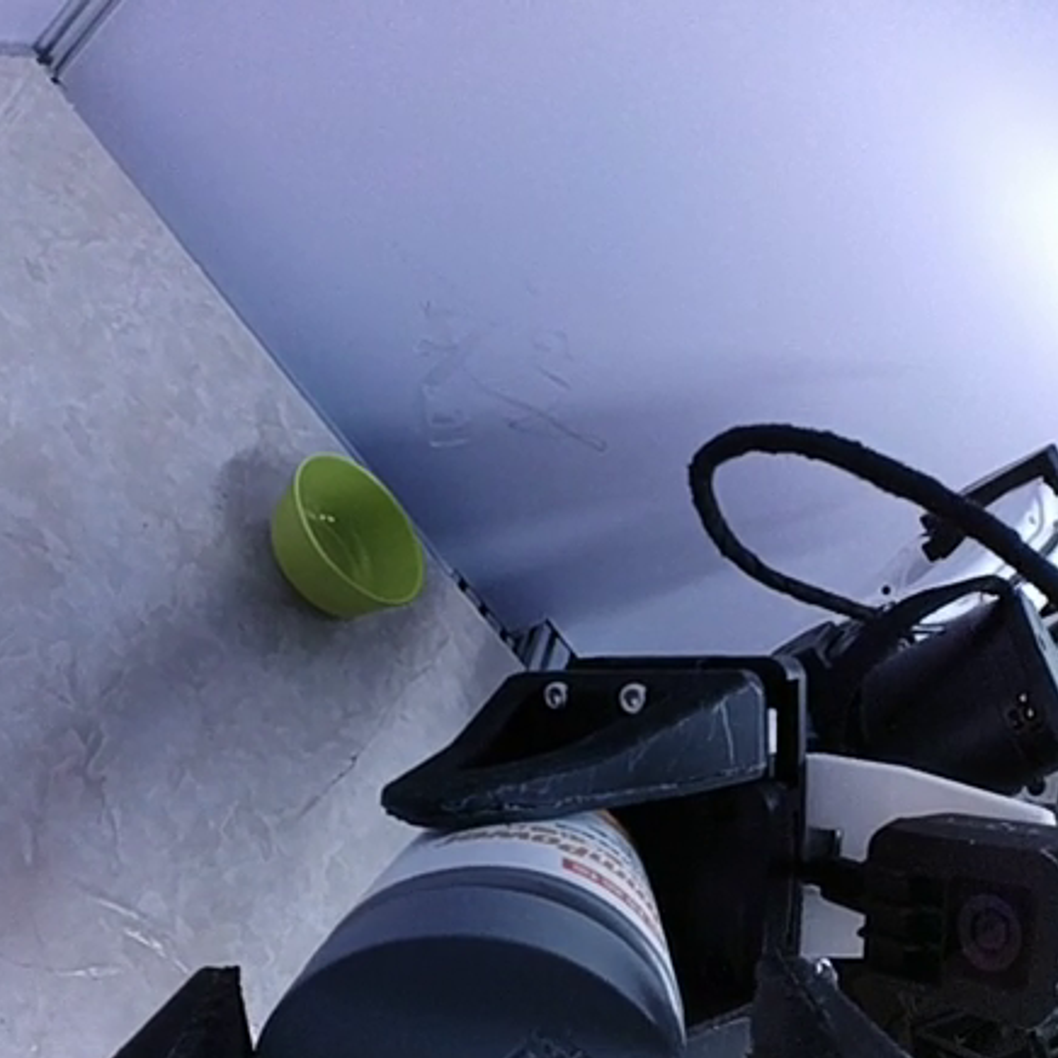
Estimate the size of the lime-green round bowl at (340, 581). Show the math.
Real size ≈ 10.9 cm
Edges: (303, 461), (378, 611)
Size in pixels = √((378 − 303)² + (611 − 461)²) = 168 px
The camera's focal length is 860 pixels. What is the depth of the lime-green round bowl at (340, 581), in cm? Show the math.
Distance = focal length × real size ÷ size in pixels = 860 × 10.9 ÷ 168 = 55.8 cm
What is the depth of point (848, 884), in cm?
17.1
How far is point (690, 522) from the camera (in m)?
0.74
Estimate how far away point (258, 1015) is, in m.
0.35
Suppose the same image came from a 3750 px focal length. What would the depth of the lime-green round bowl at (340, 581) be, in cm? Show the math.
Distance = focal length × real size ÷ size in pixels = 3750 × 10.9 ÷ 168 = 243.3 cm
